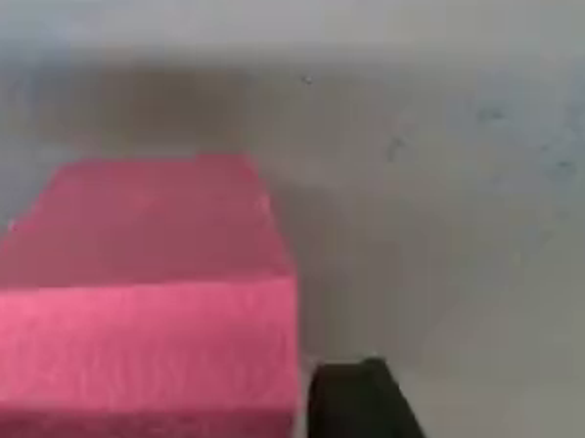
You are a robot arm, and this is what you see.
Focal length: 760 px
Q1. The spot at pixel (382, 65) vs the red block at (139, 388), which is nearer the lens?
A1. the red block at (139, 388)

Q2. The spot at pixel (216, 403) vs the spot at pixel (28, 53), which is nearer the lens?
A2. the spot at pixel (216, 403)

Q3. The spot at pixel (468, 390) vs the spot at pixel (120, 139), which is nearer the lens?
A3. the spot at pixel (120, 139)

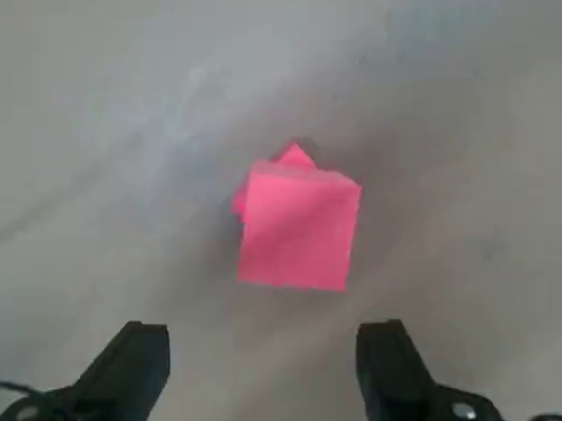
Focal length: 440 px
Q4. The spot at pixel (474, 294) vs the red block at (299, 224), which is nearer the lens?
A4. the red block at (299, 224)

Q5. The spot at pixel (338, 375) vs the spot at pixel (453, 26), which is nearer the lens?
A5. the spot at pixel (453, 26)

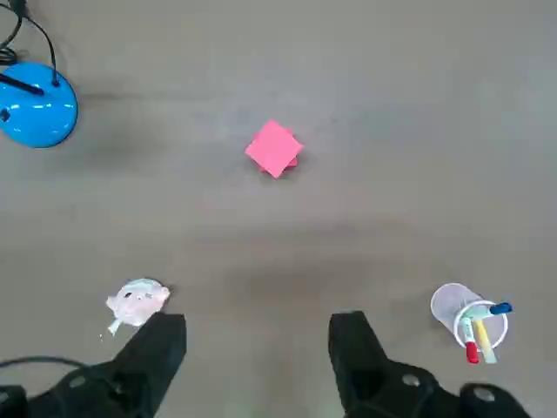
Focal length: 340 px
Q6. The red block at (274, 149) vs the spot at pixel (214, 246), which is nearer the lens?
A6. the red block at (274, 149)

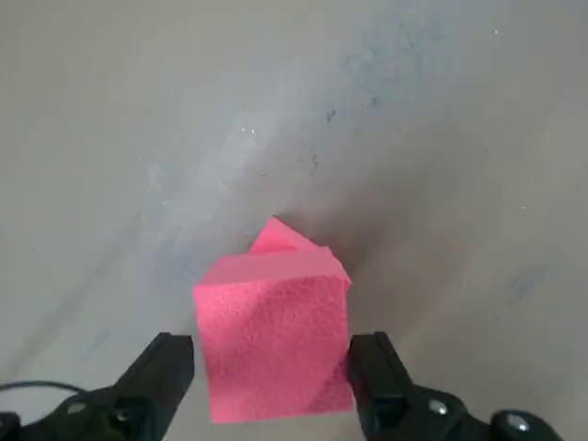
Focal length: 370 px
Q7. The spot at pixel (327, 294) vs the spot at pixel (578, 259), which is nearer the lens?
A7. the spot at pixel (327, 294)

